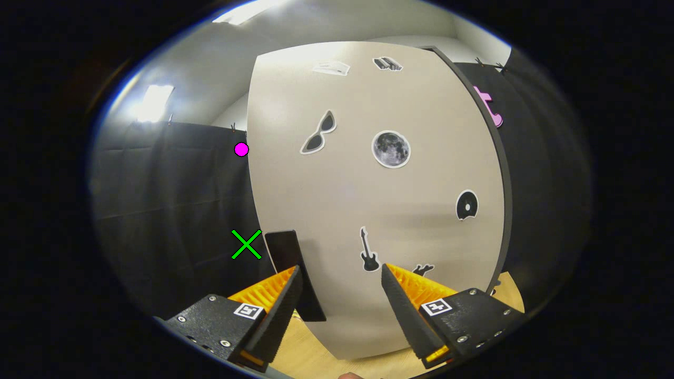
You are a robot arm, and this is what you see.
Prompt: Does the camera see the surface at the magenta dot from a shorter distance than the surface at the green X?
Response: no

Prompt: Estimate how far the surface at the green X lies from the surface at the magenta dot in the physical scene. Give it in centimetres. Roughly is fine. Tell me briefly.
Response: Roughly 85 cm.

